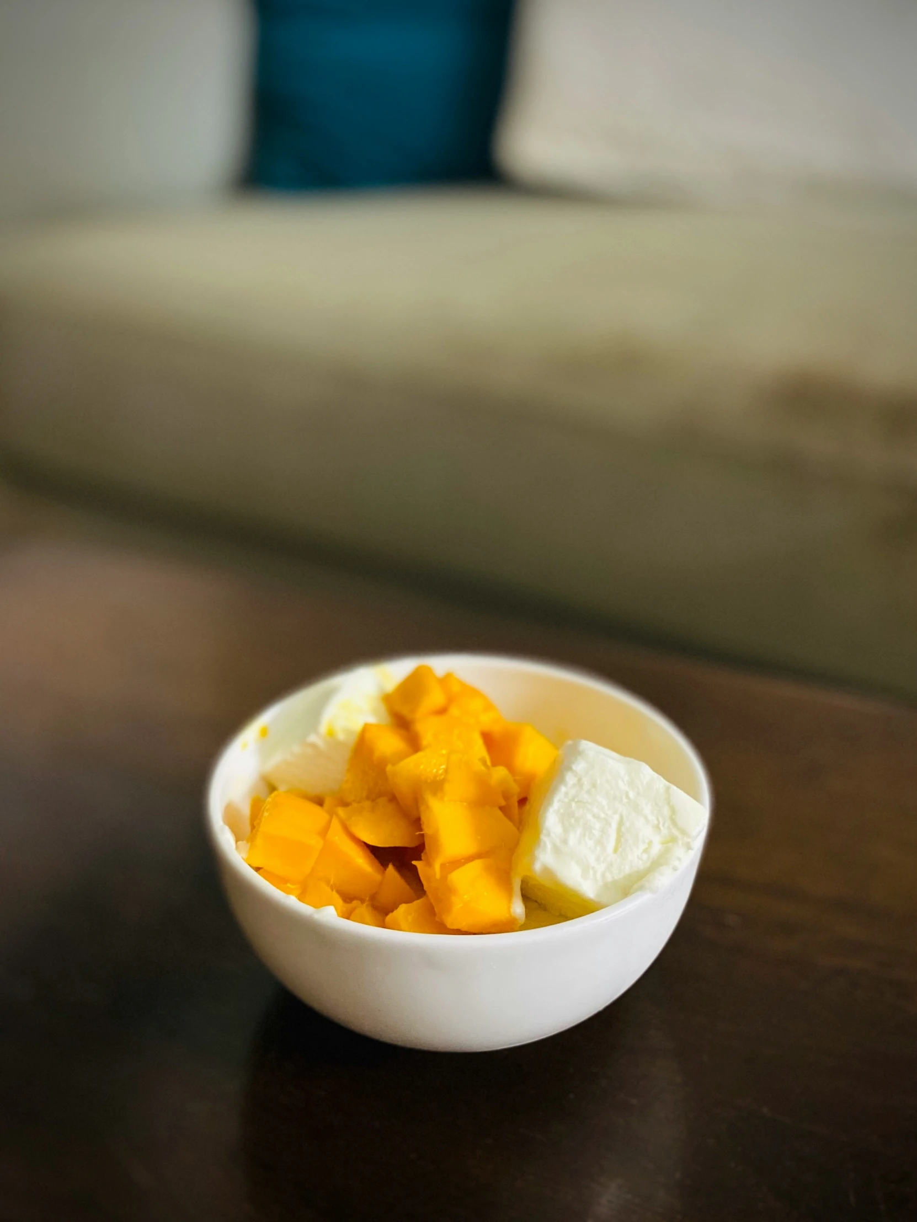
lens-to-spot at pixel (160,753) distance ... 57 cm
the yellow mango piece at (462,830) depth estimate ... 43 cm
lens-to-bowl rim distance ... 40 cm
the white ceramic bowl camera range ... 41 cm
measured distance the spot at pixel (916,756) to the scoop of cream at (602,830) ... 18 cm
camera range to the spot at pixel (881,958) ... 48 cm
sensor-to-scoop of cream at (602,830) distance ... 43 cm
